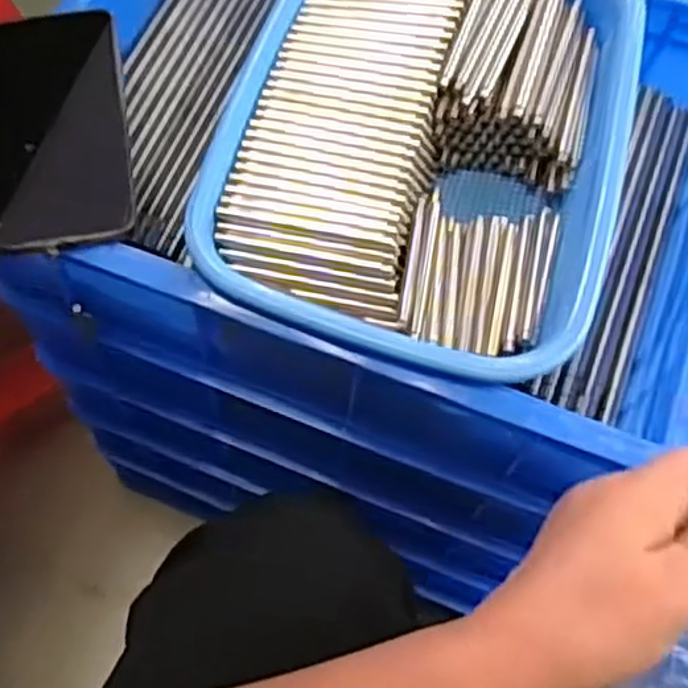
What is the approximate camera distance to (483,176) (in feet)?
1.798

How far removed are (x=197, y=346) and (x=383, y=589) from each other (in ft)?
0.564

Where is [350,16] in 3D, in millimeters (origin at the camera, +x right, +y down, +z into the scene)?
(1, -201, 529)

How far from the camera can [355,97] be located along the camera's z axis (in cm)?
50.0

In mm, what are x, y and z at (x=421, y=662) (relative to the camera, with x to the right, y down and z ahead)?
(27, 119, 332)

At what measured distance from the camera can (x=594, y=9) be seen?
52.7 cm

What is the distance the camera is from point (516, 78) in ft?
1.681

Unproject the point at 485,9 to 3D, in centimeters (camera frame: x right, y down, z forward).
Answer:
(8.1, -20.0, 52.5)

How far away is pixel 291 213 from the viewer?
46.6cm

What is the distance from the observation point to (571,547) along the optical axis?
0.341 metres

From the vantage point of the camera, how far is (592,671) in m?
0.321

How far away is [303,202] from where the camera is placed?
1.541 feet

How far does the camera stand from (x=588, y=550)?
1.103 feet

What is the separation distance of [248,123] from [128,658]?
29.6 centimetres
